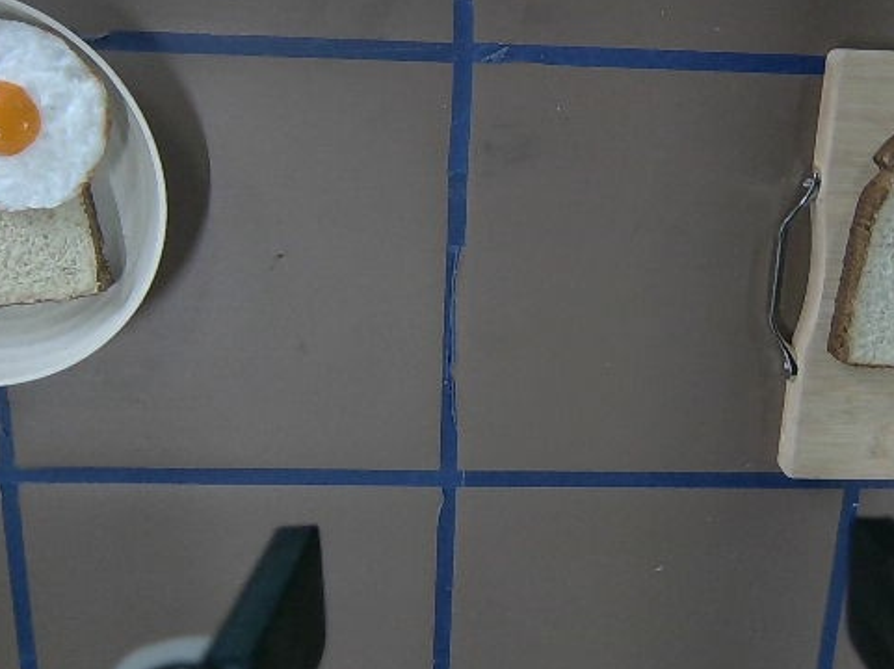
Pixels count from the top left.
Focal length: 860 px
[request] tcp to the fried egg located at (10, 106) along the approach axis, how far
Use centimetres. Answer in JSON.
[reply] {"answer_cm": 25.2}
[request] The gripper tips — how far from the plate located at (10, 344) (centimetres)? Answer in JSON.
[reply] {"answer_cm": 39.4}
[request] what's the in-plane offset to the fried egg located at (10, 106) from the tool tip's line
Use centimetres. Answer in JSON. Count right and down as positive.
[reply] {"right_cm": -24.8, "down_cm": -8.7}
